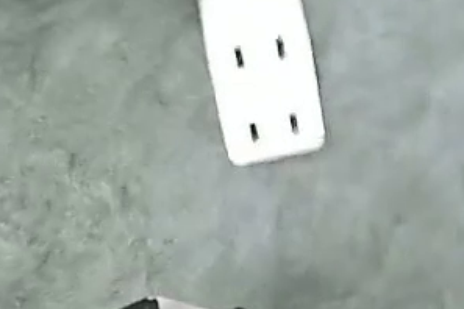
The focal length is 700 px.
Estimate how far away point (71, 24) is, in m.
0.202
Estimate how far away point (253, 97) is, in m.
0.202
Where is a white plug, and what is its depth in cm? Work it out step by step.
Location: (256, 41)
Endpoints: (208, 65), (310, 45)
Span in the image = sqrt((310 - 208)^2 + (65 - 45)^2) = 104 px
Real span: about 3.0 cm
Distance = focal length * real span / span in the image = 700 * 3.0 / 104 = 20.2 cm
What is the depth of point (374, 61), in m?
0.224
